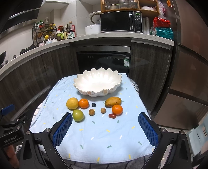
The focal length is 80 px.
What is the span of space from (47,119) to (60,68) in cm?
60.9

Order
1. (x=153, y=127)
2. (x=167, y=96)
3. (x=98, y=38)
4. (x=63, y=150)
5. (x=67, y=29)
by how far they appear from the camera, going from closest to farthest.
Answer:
(x=153, y=127), (x=63, y=150), (x=167, y=96), (x=98, y=38), (x=67, y=29)

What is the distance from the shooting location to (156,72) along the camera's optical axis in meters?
0.546

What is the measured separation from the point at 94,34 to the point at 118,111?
2.093 feet

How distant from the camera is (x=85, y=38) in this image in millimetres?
626

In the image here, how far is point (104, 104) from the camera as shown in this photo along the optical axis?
0.361 metres

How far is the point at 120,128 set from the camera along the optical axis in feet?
0.878

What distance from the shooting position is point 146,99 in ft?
2.392

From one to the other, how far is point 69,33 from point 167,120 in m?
1.456

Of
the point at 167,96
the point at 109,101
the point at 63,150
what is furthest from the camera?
the point at 167,96

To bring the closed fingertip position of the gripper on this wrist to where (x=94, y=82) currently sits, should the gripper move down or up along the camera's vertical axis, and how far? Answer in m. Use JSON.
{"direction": "up", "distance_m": 0.081}

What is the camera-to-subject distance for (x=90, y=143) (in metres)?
0.218

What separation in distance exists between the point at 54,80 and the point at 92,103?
0.582 m

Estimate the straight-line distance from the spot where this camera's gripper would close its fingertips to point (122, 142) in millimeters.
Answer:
173

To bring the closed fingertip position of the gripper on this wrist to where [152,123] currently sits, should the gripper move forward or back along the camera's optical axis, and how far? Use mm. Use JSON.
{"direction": "back", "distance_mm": 53}

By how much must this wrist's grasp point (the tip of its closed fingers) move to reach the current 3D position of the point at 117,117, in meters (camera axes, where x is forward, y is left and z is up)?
(0.181, -0.046, -0.076)

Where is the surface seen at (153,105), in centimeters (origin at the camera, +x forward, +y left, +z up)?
(72.4, -51.2, -17.3)

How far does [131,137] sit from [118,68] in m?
0.586

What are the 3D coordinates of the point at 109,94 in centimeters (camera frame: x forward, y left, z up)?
(43.6, -2.5, -2.6)

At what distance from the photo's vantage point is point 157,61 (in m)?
0.495

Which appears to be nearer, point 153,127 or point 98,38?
point 153,127

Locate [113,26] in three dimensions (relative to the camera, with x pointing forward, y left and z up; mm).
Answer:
(635, -87, 655)

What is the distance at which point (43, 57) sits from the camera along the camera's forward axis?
1.657 ft

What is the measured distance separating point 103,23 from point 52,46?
0.580 metres

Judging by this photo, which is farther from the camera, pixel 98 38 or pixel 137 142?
pixel 98 38

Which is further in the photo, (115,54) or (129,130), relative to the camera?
(115,54)

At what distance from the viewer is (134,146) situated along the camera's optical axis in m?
0.201
